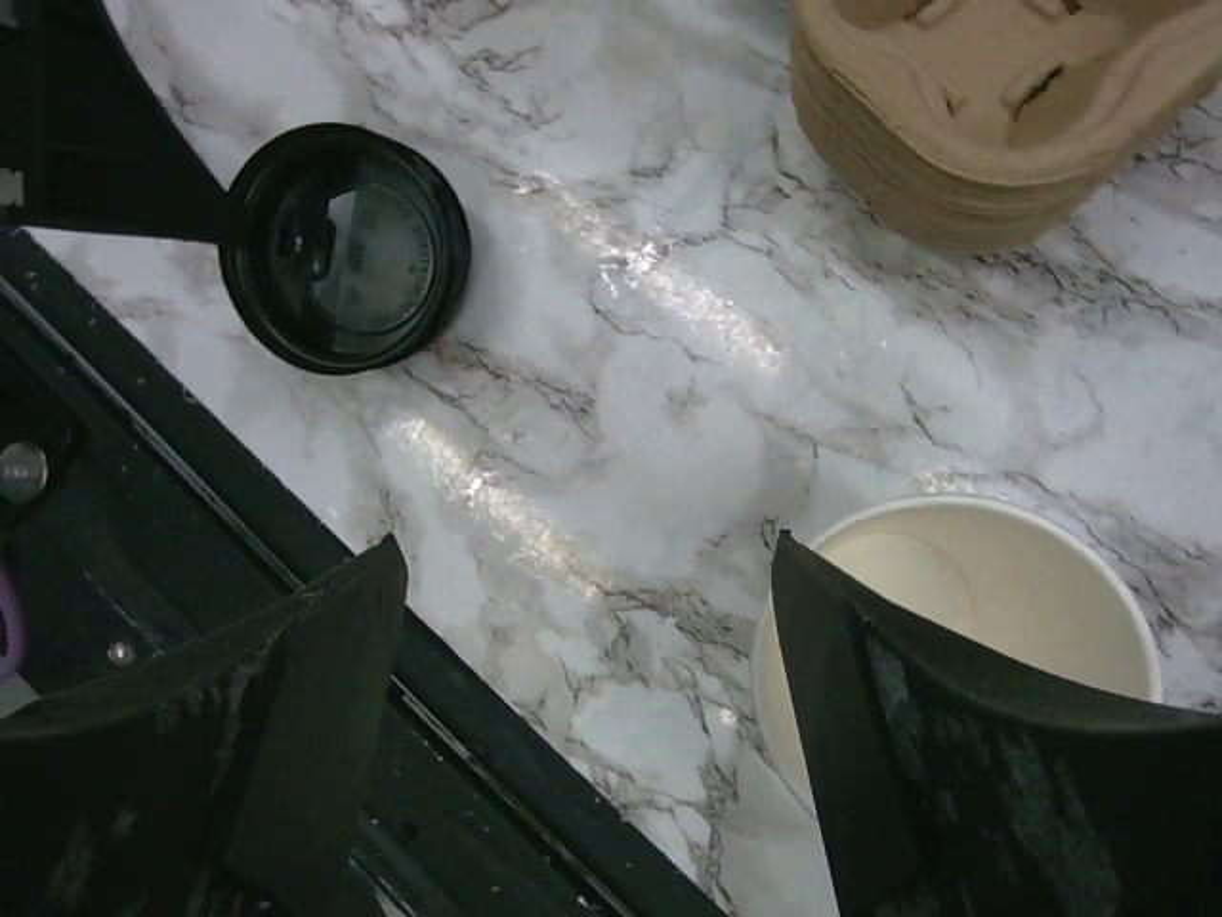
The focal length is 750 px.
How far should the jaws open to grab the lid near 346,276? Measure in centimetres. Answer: Just about 8.9 cm.
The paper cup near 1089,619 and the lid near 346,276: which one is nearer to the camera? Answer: The paper cup sits closer.
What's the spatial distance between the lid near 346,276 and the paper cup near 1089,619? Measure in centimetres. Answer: About 28.2 cm.
